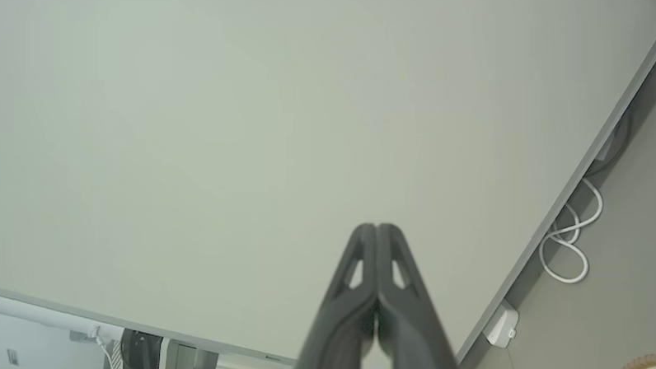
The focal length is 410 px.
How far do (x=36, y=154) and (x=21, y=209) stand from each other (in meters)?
0.134

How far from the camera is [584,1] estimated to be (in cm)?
57.2

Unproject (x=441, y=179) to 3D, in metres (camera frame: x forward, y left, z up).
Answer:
(0.714, -0.204, 0.010)

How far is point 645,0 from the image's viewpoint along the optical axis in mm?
560

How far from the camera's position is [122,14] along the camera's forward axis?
637mm

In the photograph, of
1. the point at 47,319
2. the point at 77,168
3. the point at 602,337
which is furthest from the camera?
the point at 47,319

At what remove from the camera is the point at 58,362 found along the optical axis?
96.8 cm

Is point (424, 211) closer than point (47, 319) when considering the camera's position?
Yes

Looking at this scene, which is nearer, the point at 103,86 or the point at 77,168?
the point at 103,86

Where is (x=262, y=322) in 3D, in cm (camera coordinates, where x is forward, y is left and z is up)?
(90.3, 14.5, -30.8)

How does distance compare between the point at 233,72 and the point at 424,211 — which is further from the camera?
the point at 424,211

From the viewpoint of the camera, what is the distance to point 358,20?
61.5cm

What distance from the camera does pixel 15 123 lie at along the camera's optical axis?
0.723 metres

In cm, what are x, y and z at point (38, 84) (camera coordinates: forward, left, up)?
(69.1, 45.2, 15.6)

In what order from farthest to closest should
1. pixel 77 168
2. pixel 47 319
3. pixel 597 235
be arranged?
pixel 47 319 > pixel 77 168 > pixel 597 235

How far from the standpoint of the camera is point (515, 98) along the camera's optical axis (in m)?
0.641

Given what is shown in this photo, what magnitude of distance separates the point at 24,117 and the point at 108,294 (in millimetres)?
385

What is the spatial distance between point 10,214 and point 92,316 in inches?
10.65

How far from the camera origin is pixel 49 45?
0.662 meters

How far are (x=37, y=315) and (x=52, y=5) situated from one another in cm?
66.3

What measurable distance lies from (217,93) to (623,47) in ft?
2.133

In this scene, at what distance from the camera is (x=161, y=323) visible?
0.922 metres

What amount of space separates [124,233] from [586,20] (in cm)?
88.5
